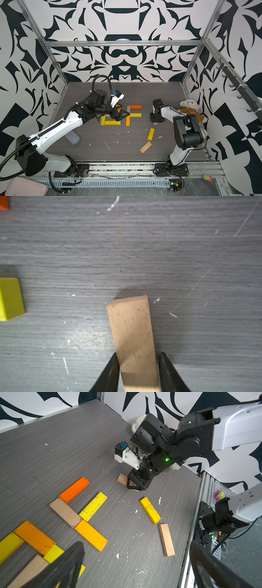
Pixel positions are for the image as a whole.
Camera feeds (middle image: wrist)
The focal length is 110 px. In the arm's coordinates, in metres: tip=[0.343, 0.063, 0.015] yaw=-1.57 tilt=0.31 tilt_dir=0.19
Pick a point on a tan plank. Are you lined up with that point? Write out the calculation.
Tan plank: pixel (131, 324)
Going straight down, the gripper lands at: (142, 357)
Offset right in the picture ≈ -0.007 m
Offset up in the picture ≈ 0.034 m
Picture right, in the arm's axes = (cos(yaw), sin(yaw)) = (cos(-1.57), sin(-1.57)) = (0.001, -1.000)
Picture up, in the arm's axes = (-sin(yaw), cos(yaw)) = (1.000, 0.001)
Move = offset right · picture right + offset up · picture up = -0.007 · (0.001, -1.000) + 0.034 · (1.000, 0.001) = (0.034, 0.007) m
Target = tip + move = (0.343, 0.063) + (0.034, 0.007) = (0.377, 0.070) m
Distance to move = √(0.034² + 0.007²) = 0.035 m
Lined up (within 0.02 m)? 0.035 ≥ 0.02, so no
